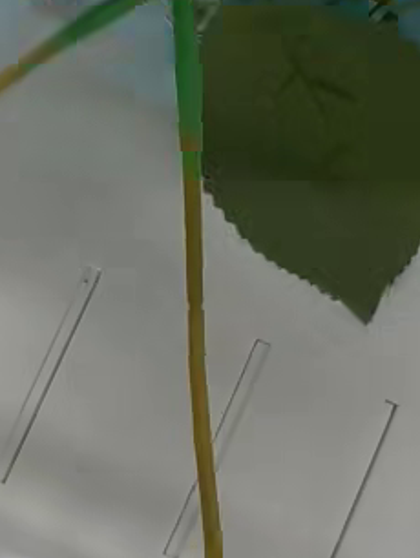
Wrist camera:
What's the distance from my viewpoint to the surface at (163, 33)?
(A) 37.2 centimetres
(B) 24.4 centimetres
B
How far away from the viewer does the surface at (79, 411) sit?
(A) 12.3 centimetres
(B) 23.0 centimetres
B
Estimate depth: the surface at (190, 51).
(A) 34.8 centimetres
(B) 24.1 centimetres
B
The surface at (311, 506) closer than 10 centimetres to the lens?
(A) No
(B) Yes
A
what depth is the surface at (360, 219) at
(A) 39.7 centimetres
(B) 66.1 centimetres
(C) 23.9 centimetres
C
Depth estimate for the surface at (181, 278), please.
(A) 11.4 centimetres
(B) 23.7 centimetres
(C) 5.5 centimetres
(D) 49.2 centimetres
B
